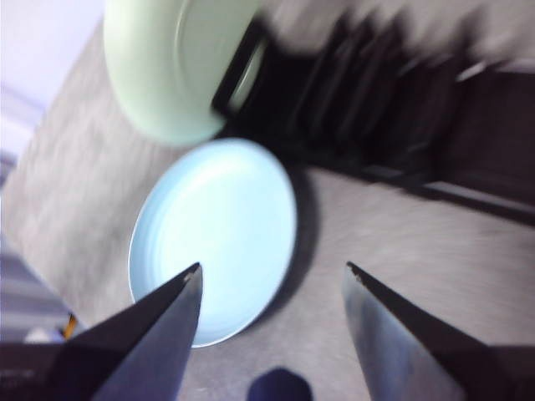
Input: how far till the fingertips are even with the green plate at x=180, y=63
Answer in cm. Round it. Return JSON.
Output: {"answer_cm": 19}
Input: The blue plate at x=218, y=235 — depth? Answer in cm. Round it. Return JSON.
Output: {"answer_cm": 38}
Input: To have my jaws aim straight at the green plate at x=180, y=63, which way in my camera view: up or down? Return JSON.
Output: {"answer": "up"}
Input: How far across, left or right, is the blue plate at x=218, y=235 from the jaws? Answer in cm. Round it. Return JSON. Use signs: + is right.
Output: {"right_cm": -6}
Input: how much do we shift the wrist sideways to center the fingers on the green plate at x=180, y=63
Answer in cm. Round it. Return JSON. Use signs: + is right.
Output: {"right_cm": -7}
